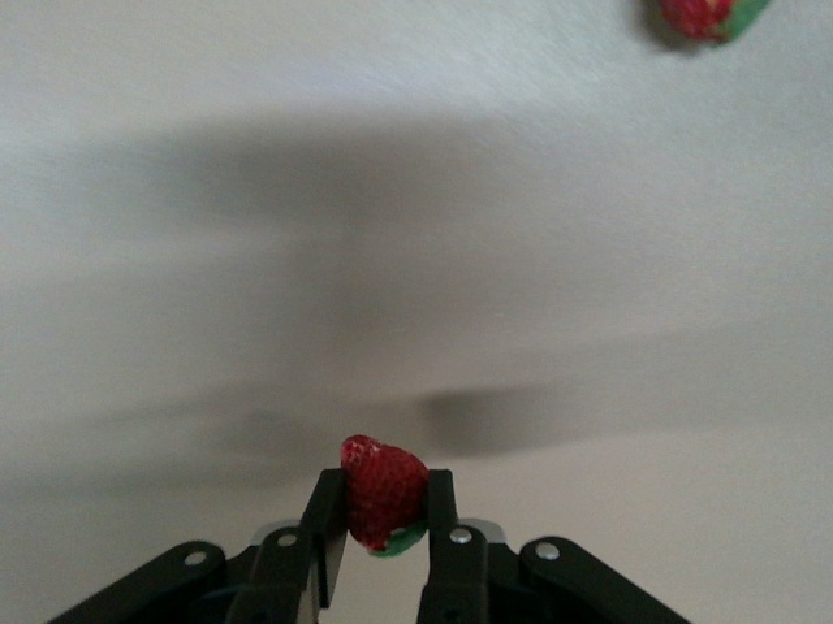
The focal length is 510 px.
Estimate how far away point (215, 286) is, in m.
0.178
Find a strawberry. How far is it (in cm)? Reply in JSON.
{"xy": [385, 477], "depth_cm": 14.7}
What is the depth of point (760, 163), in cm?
15.9
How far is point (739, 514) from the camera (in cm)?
20.9
